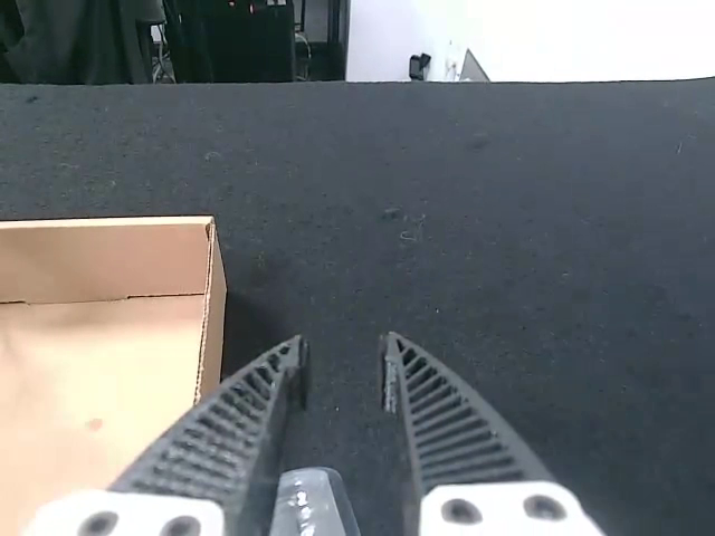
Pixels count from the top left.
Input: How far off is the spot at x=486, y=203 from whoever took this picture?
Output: 33.7 centimetres
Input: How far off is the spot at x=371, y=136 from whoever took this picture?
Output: 38.5 centimetres
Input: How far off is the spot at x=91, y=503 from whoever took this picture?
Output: 7.6 centimetres
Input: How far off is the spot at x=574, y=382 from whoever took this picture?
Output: 25.2 centimetres
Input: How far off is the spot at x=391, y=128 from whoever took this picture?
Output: 39.2 centimetres
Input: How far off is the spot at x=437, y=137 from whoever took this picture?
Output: 38.5 centimetres
